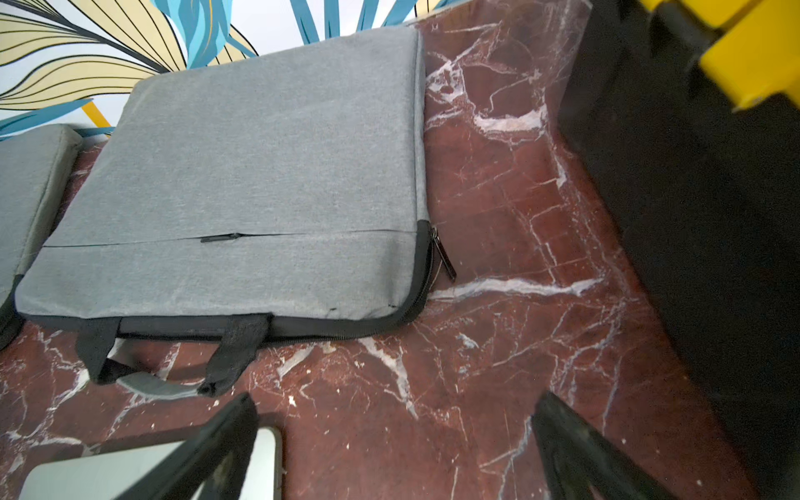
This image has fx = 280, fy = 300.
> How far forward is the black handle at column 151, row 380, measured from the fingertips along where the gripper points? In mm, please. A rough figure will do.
97 millimetres.
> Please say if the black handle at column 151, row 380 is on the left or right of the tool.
Left.
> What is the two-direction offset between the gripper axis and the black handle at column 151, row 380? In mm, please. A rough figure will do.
Left: 202 millimetres / down: 107 millimetres.
